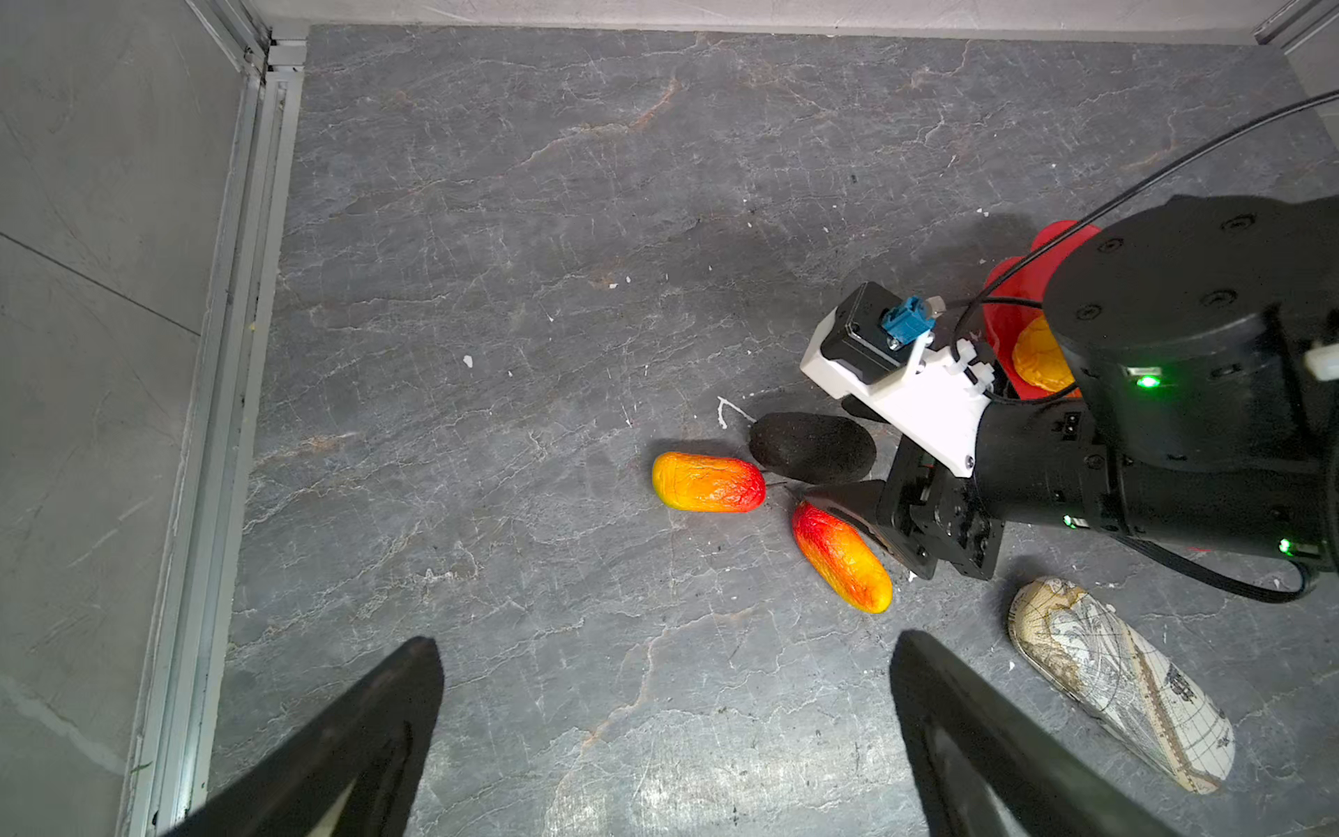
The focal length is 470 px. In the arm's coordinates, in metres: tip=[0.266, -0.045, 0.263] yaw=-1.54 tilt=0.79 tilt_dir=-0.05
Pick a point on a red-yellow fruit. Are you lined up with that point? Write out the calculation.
Red-yellow fruit: at (699, 483)
Where the gripper would land if lowered straight down: (635, 595)
Error right in the image ≈ 0.044 m
Error up in the image ≈ 0.071 m
Image right, in the arm's axes = (cos(yaw), sin(yaw)) = (cos(-1.54), sin(-1.54)) = (0.031, -1.000)
Image up, in the arm's axes = (-sin(yaw), cos(yaw)) = (1.000, 0.031)
Move = error right * image right + error up * image up = 0.044 * (0.031, -1.000) + 0.071 * (1.000, 0.031) = (0.072, -0.042) m
Target = tip + move = (0.266, -0.045) + (0.072, -0.042) = (0.338, -0.087) m
Length of the move = sqrt(0.072^2 + (-0.042)^2) = 0.083 m
Lined up (within 0.02 m)? 0.083 >= 0.02, so no
